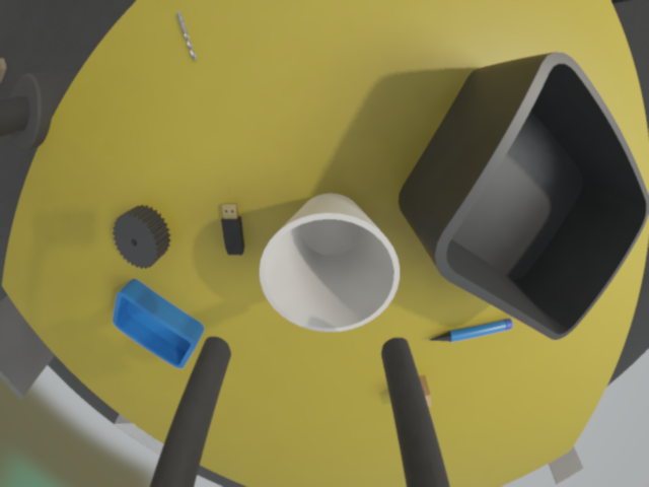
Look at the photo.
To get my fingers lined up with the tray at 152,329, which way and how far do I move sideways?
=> 19.8 centimetres left
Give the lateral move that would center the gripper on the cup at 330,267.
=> 1.5 centimetres right
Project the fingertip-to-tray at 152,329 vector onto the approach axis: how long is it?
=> 11.5 centimetres
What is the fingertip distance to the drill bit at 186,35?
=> 23.3 centimetres
